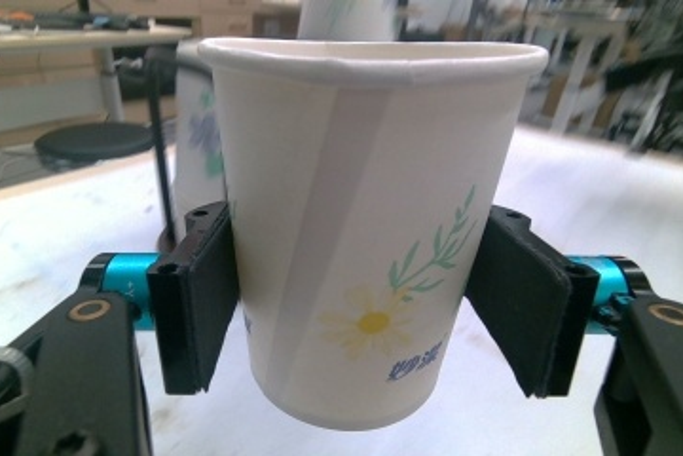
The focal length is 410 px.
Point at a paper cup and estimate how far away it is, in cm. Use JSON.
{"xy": [367, 126], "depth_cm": 6.2}
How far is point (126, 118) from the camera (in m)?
2.512
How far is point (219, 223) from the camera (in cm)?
9.1
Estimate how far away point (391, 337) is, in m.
0.081
